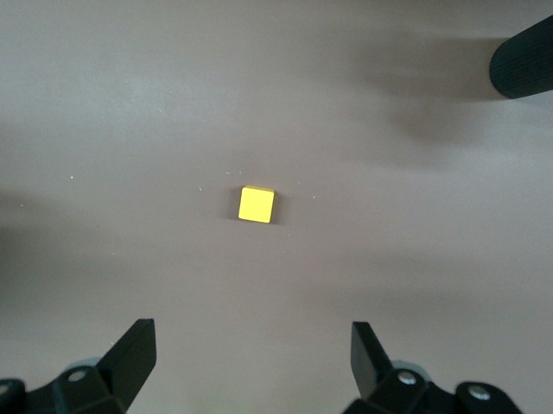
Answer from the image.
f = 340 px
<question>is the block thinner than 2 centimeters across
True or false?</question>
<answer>false</answer>
